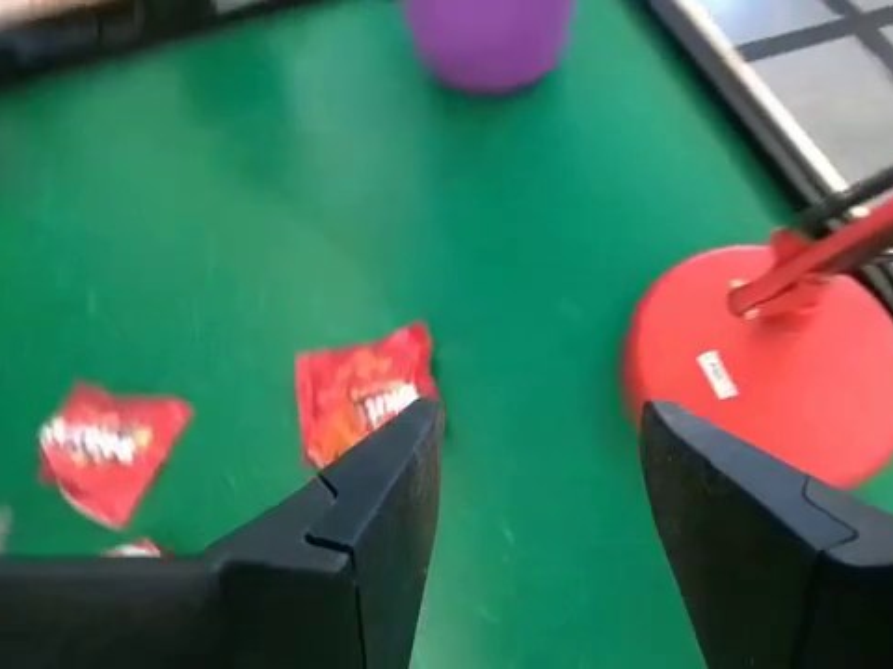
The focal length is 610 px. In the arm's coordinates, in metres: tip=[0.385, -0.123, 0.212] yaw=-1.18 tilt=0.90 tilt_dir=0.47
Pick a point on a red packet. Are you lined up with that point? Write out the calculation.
Red packet: at (106, 439)
Going straight down, the gripper lands at: (561, 596)
Error right in the picture ≈ -0.249 m
Error up in the picture ≈ 0.079 m
Picture right, in the arm's axes = (cos(yaw), sin(yaw)) = (cos(-1.18), sin(-1.18)) = (0.381, -0.925)
Picture up, in the arm's axes = (-sin(yaw), cos(yaw)) = (0.925, 0.381)
Move = error right · picture right + error up · picture up = -0.249 · (0.381, -0.925) + 0.079 · (0.925, 0.381) = (-0.022, 0.260) m
New position = tip + move = (0.385, -0.123) + (-0.022, 0.260) = (0.363, 0.137) m
Length of the move = √((-0.022)² + 0.260²) = 0.261 m
Lined up (within 0.02 m)? 0.261 ≥ 0.02, so no
